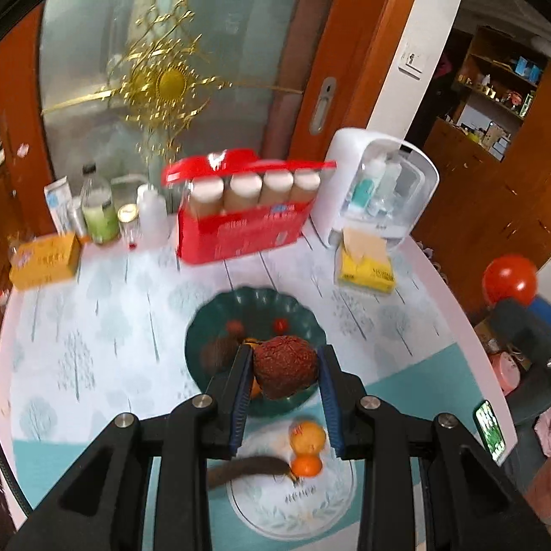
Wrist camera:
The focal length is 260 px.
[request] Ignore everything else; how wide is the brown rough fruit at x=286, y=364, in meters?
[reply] 0.029m
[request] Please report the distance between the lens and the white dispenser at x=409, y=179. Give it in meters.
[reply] 0.542m
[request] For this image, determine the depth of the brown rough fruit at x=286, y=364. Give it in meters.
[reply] 0.107m
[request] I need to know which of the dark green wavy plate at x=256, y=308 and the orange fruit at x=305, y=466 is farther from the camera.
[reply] The dark green wavy plate
